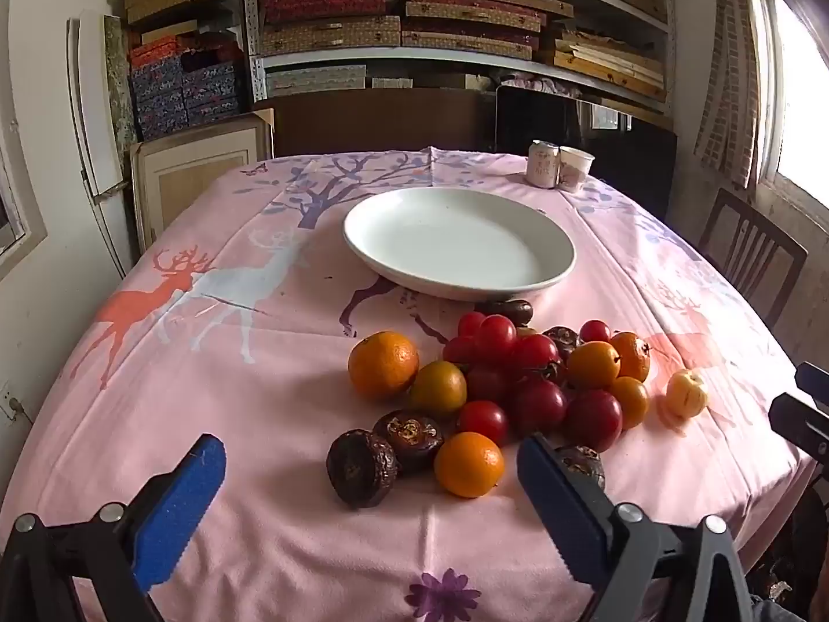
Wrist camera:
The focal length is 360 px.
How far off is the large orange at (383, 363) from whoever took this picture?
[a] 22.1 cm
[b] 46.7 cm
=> a
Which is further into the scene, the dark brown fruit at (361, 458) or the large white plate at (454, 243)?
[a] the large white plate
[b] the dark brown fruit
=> a
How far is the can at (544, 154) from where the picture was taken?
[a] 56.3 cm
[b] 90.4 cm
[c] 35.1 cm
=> a
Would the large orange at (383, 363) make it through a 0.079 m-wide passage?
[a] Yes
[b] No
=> a
